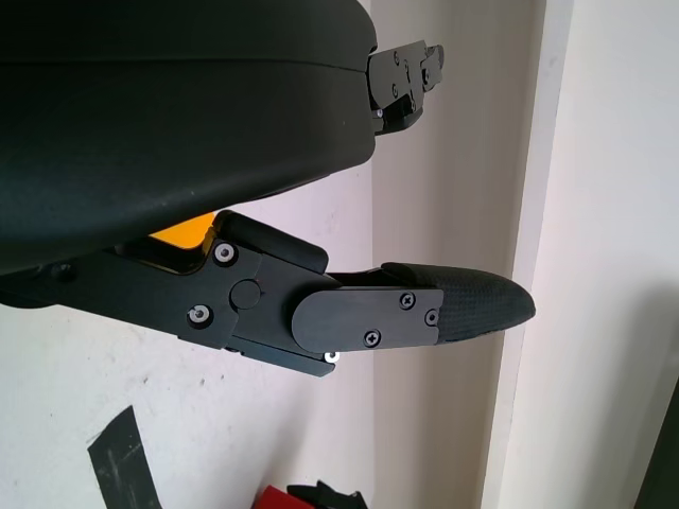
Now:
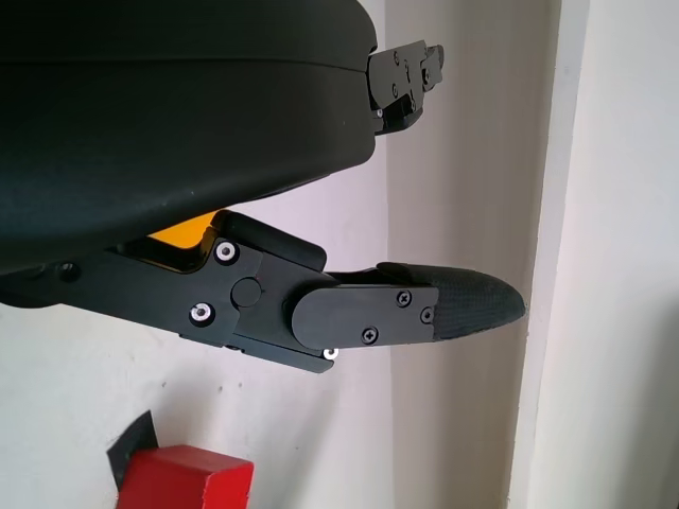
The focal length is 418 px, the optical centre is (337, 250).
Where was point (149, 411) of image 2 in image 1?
[130, 407]
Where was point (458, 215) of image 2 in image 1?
[442, 205]
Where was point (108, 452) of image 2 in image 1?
[89, 449]
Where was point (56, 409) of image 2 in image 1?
[35, 410]
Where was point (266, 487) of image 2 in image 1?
[250, 474]
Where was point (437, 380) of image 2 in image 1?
[420, 366]
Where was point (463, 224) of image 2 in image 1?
[446, 214]
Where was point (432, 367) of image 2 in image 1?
[415, 353]
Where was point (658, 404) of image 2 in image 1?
[629, 388]
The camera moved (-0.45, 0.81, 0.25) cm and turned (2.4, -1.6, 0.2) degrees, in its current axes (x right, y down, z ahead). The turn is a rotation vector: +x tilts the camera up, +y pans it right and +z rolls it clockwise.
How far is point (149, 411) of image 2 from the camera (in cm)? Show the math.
Match in image 1: (130, 407)
Lens distortion: small
With the camera's turn undone = (130, 407) rotated by (-2.4, 1.6, -0.2) degrees = (142, 426)
Parallax in y = 426 - 411 = 15 px
Pixels from centre = 426 - 250 = 176 px
Depth = (focal length · move down - pixels from centre · move ahead) / parallax = (418 · 0.81 - 176 · 0.25) / 15 = (338.58 - 44) / 15 = 294.58 / 15 = 19.6 cm
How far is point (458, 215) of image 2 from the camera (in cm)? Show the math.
Match in image 1: (442, 205)
Lens distortion: small
With the camera's turn undone = (442, 205) rotated by (-2.4, 1.6, -0.2) degrees = (454, 222)
Parallax in y = 222 - 215 = 7 px, too small to triangulate
Depth by eye ≈ 51.8 cm
